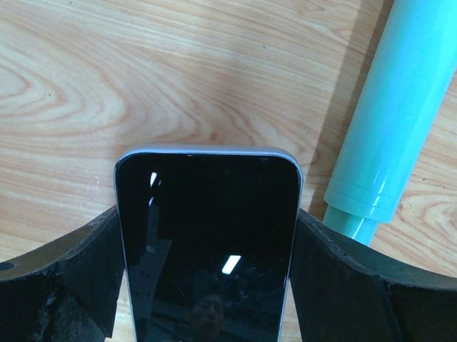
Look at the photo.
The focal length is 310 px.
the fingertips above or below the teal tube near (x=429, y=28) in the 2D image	Below.
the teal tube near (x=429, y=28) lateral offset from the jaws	9.1 cm right.
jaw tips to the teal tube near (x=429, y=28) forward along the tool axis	4.6 cm.
